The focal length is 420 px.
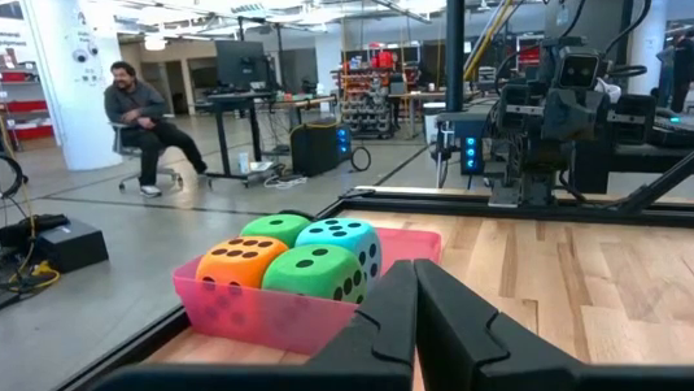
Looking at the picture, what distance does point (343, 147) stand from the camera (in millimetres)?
5027

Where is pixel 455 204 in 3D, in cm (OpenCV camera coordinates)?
(20.2, 1.7, 76.4)

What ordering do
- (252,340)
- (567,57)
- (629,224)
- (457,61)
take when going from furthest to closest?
(457,61), (629,224), (567,57), (252,340)

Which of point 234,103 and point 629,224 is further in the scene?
point 234,103

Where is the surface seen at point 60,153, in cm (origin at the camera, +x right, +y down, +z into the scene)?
(-415.8, -60.1, 637.5)

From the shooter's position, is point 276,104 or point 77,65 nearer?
point 276,104

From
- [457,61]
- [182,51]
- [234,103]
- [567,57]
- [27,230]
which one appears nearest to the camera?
[567,57]

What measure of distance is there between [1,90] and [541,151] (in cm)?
690.4

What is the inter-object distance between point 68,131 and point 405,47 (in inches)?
172.78

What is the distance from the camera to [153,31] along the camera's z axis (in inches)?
229.01

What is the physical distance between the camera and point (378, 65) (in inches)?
220.90

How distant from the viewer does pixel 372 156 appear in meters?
5.297

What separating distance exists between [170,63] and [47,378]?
5062mm

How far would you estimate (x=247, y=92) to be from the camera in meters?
4.256

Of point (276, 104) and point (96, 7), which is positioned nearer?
point (276, 104)

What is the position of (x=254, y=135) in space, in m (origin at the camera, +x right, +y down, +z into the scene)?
(-1.049, -0.684, 4.936)

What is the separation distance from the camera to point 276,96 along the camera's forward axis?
4.774 metres

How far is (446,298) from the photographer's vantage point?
0.081 meters

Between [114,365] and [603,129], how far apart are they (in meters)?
0.601

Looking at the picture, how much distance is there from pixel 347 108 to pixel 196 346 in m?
5.484

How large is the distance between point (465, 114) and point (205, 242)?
2.605 m

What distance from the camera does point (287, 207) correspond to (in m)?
3.802

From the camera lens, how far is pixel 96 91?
18.058ft
